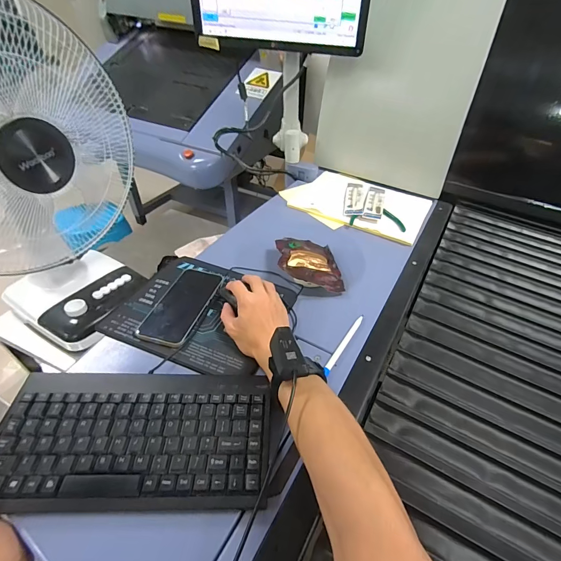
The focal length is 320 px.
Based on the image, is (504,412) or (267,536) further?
(504,412)

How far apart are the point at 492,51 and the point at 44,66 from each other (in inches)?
35.01

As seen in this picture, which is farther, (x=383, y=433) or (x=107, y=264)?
(x=107, y=264)

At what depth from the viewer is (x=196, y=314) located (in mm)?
516

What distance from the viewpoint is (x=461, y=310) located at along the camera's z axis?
22.05 inches

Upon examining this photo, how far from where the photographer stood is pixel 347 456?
247 millimetres

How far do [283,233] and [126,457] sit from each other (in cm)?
49.8

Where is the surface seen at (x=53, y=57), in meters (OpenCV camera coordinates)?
(-0.421, -0.414, 0.661)

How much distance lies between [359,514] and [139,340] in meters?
0.377

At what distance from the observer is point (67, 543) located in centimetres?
30.3

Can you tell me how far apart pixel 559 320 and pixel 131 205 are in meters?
2.190

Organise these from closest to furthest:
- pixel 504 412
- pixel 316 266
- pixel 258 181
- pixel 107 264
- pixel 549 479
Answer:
pixel 549 479 → pixel 504 412 → pixel 316 266 → pixel 107 264 → pixel 258 181

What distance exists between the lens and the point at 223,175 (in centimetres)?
140.2

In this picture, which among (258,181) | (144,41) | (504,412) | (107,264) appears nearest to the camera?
(504,412)

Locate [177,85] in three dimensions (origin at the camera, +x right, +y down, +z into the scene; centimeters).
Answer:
(-48.3, -92.5, 164.4)

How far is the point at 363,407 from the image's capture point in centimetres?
41.5

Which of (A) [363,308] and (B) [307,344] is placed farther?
(A) [363,308]

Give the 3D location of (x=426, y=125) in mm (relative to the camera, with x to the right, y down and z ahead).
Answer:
(368, -384, 809)

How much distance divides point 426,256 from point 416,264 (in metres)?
0.040

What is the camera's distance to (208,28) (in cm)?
74.2

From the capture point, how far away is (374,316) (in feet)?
1.736

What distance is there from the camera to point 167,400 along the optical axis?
38.6 cm

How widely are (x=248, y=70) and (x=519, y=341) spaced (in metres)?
1.609
